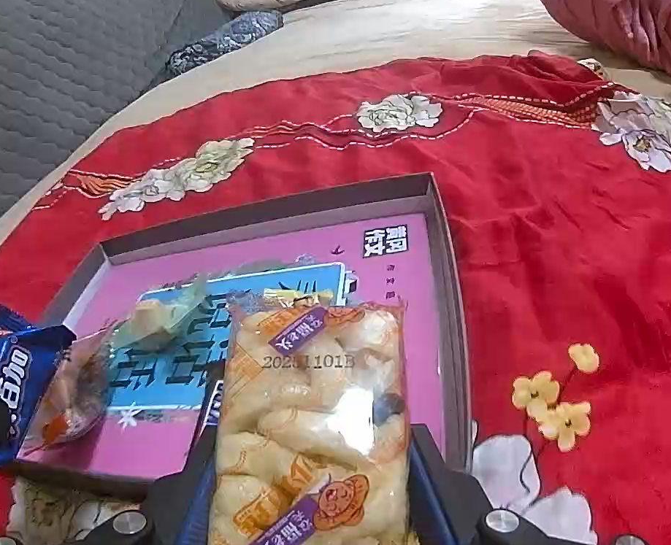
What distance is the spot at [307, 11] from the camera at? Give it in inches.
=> 59.0
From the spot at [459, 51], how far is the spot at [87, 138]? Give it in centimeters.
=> 83.6
